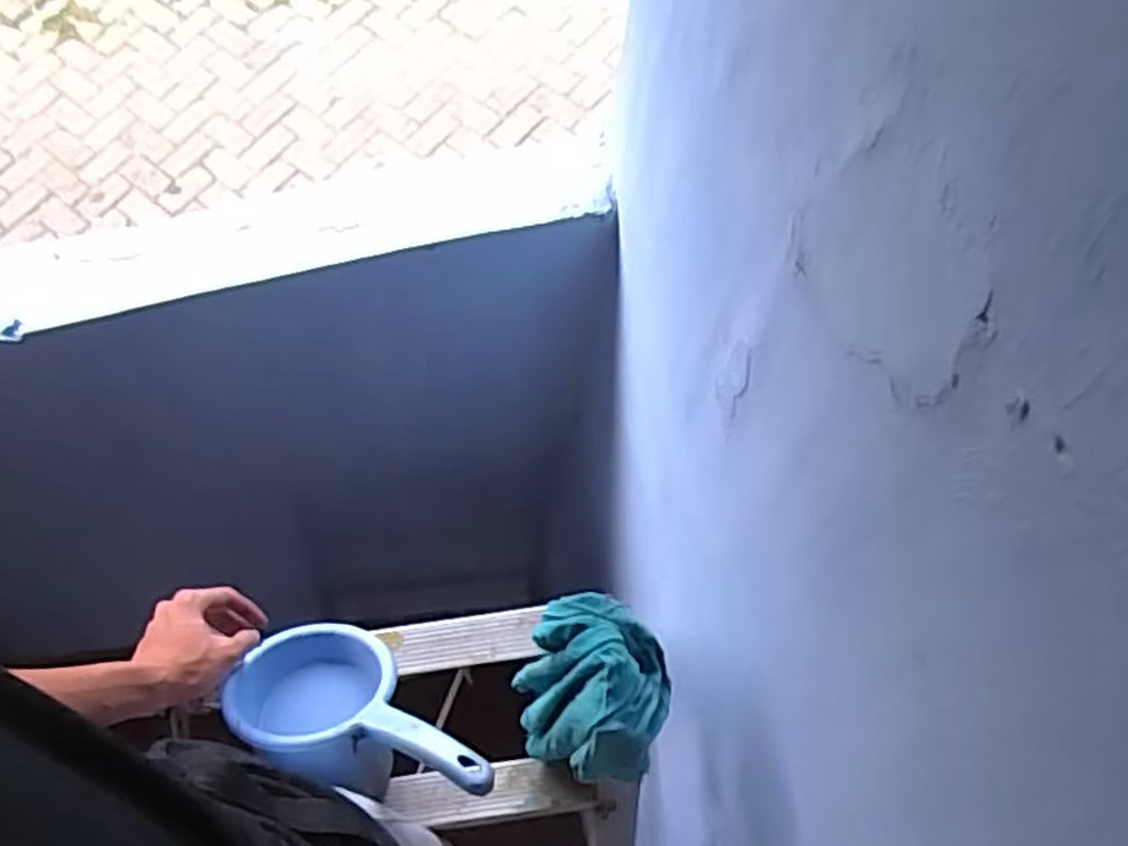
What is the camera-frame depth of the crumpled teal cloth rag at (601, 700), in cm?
74.0
